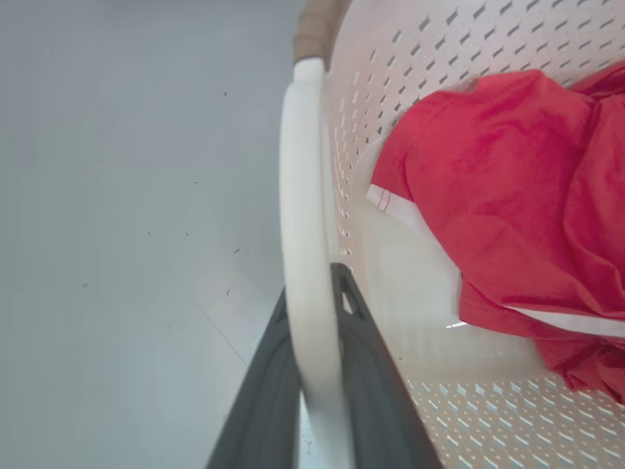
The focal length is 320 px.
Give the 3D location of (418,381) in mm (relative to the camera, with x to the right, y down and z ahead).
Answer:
(68, 95, 203)

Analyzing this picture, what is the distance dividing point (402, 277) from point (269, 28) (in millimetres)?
198

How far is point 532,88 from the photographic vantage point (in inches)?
6.86

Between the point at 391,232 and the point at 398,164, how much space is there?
4.5cm

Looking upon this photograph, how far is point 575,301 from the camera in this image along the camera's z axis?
16.6cm

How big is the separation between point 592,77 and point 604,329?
14.6cm

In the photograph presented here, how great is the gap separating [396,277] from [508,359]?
3.66 inches

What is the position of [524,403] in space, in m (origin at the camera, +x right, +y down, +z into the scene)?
(0.120, 0.096, 0.173)

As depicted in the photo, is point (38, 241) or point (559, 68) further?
point (38, 241)

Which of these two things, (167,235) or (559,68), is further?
(167,235)

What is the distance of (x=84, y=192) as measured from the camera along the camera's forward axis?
0.764 feet

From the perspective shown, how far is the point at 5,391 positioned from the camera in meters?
0.241

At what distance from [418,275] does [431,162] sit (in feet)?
0.249

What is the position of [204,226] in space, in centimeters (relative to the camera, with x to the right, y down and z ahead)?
(-7.7, -0.6, 22.9)

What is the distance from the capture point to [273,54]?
0.726ft

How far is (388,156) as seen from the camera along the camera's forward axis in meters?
0.199

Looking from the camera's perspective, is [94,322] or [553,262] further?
[94,322]

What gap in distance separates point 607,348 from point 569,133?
0.127 metres

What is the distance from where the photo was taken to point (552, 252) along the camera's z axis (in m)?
0.179

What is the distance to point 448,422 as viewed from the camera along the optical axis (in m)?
0.169

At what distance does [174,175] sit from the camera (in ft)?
0.750
